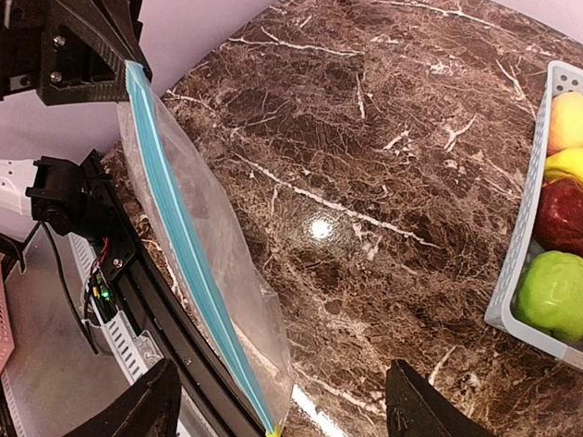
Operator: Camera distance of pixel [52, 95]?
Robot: 0.133 meters
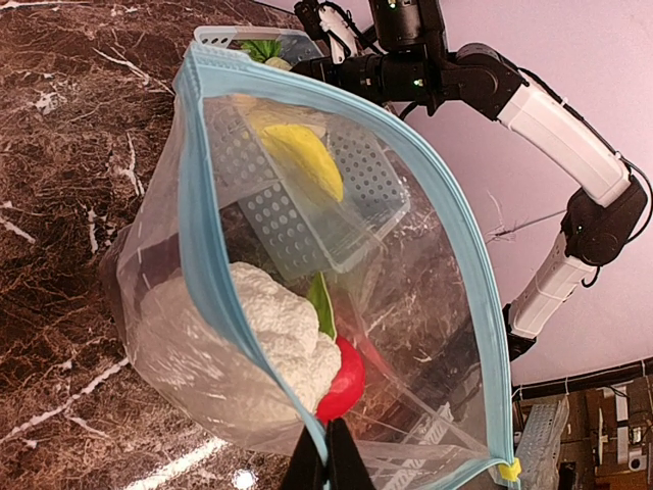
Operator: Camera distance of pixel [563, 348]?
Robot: 0.673 meters
